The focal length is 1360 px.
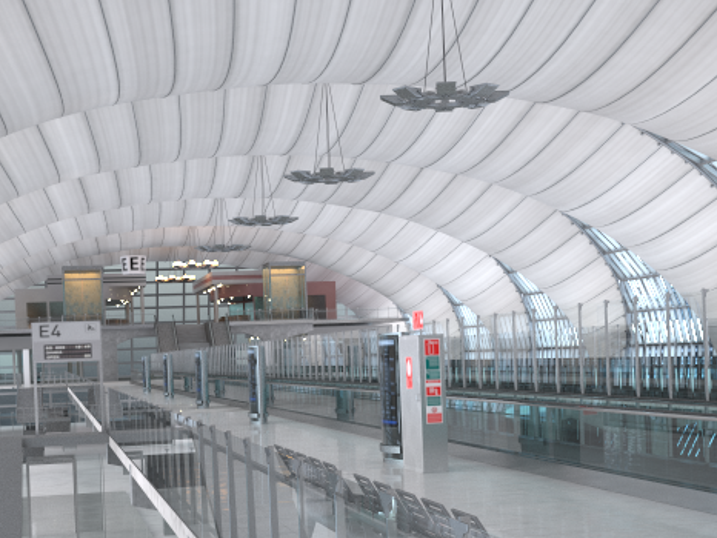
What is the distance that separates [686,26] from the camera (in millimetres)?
47504

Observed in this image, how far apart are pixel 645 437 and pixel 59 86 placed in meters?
35.5

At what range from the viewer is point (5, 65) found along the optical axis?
1721 inches

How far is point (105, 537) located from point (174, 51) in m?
18.3

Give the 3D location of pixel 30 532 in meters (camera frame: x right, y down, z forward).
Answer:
(-12.12, 9.76, 50.37)

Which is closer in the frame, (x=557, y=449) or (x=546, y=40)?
(x=557, y=449)

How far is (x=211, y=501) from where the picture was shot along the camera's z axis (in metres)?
10.9

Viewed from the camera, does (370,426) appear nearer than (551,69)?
Yes

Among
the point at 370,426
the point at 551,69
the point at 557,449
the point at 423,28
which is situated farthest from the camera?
the point at 551,69

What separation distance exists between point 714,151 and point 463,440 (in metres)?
38.1

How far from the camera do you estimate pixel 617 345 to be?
1834cm

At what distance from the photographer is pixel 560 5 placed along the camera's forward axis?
46.5 meters

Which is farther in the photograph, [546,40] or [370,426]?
[546,40]

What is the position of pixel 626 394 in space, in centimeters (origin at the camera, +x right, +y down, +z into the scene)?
(359, 168, 1807)

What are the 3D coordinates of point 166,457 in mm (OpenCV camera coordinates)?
(-2122, 2094, 15123)

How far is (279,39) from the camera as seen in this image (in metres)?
46.7

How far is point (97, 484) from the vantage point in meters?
51.0

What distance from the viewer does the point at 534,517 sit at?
496 inches

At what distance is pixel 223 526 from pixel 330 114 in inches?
2184

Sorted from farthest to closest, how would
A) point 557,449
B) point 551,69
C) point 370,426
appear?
point 551,69, point 370,426, point 557,449

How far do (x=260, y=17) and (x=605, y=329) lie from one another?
28.9 metres

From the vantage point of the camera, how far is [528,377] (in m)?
21.8

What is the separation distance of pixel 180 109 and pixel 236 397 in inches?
832
